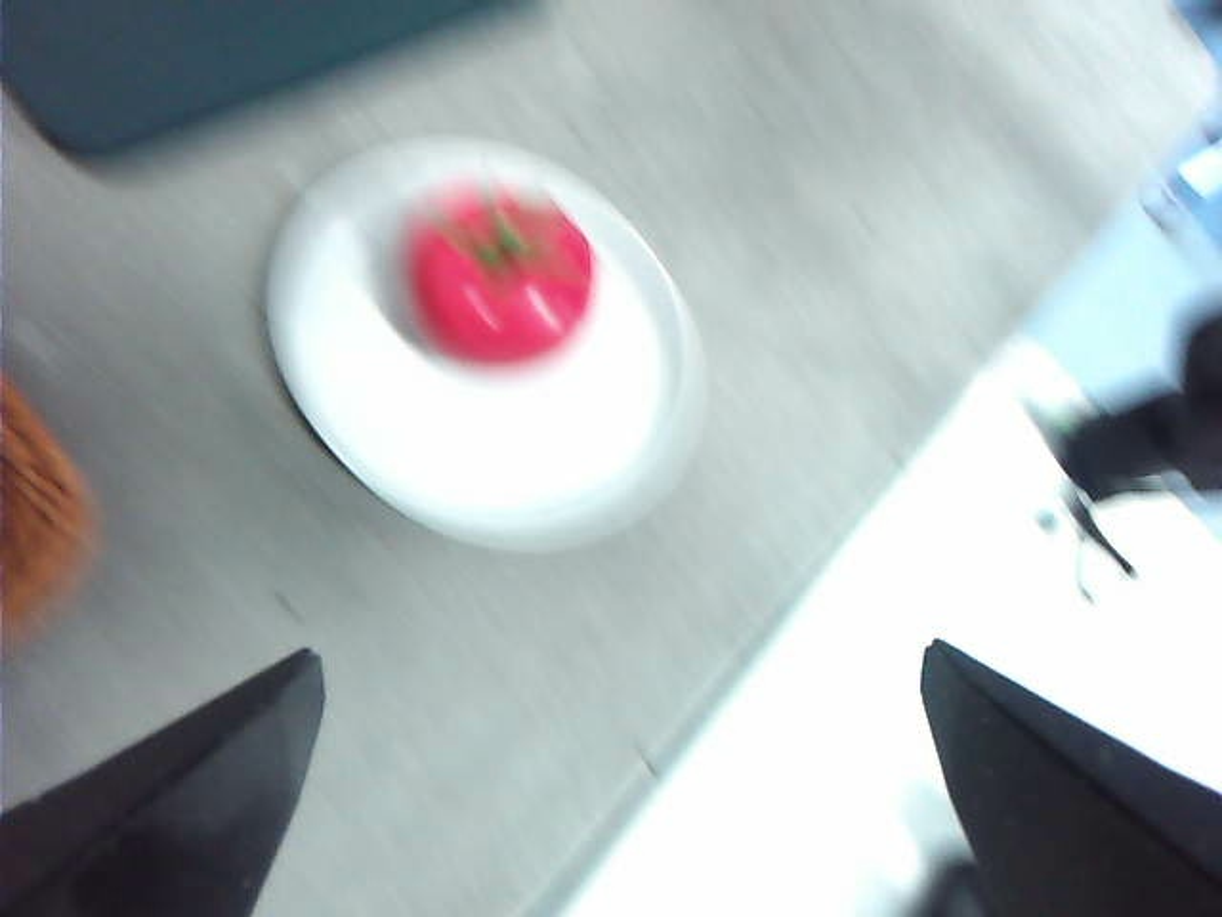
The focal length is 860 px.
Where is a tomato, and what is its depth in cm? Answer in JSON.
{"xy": [499, 266], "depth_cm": 34.8}
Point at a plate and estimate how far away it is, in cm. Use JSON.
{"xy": [545, 453], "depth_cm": 39.0}
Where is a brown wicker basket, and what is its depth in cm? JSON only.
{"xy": [44, 495], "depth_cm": 25.3}
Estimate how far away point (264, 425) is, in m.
0.345
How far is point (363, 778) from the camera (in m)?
0.322
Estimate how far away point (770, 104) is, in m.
0.529
